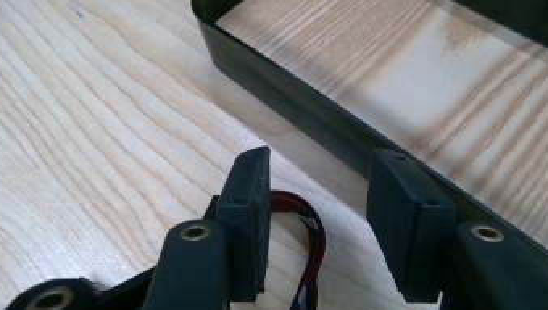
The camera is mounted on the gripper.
- Tell me how far into the scene the dark-red strap sits, measured from the camera. Tell me briefly.
- Around 12.0 cm.
- Find the black tray and give the pixel.
- (289, 92)
